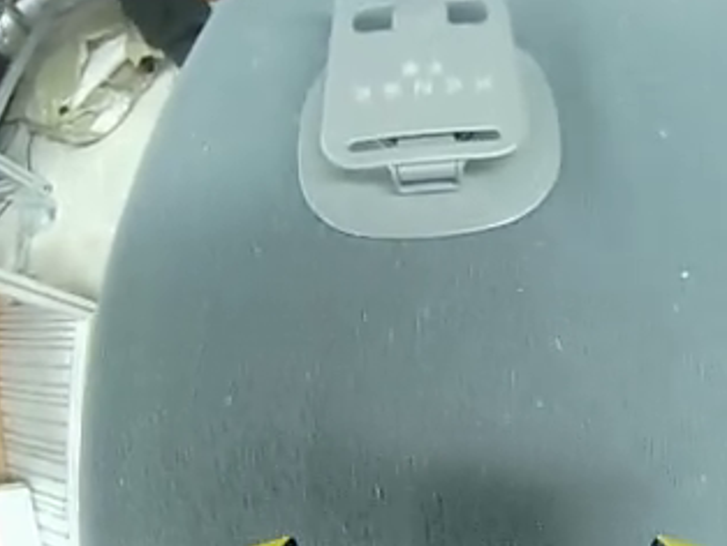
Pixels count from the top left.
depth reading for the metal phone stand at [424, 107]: 14 cm
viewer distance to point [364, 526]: 12 cm
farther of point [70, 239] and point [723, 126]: point [70, 239]
